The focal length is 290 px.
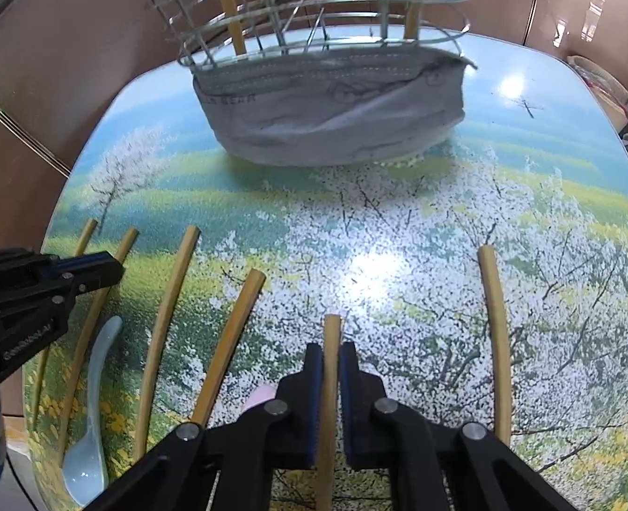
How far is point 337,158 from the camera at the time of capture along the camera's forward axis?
5.40 inches

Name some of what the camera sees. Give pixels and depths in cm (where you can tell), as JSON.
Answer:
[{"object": "grey face mask", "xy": [329, 108], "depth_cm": 11.1}, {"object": "pale blue spoon", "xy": [91, 418]}]

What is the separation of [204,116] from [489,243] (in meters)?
0.230

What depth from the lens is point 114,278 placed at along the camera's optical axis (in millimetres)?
161

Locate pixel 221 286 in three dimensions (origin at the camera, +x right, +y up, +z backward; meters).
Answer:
(-0.051, -0.016, -0.151)

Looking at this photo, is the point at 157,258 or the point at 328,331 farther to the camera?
the point at 157,258

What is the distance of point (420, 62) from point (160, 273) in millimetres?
179

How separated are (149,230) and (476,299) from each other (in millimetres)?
205

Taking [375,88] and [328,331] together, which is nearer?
[375,88]

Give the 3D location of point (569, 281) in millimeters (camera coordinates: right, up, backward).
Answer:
(141, -12, -111)

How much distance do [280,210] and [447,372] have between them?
0.121 metres

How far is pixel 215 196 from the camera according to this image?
174 millimetres

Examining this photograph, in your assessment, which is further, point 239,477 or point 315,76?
point 315,76

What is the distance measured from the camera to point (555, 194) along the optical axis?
0.130 metres

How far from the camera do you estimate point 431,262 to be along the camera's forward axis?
0.133 metres

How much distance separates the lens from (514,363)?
106 millimetres

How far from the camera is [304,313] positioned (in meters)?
0.137

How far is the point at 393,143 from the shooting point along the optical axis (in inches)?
5.00
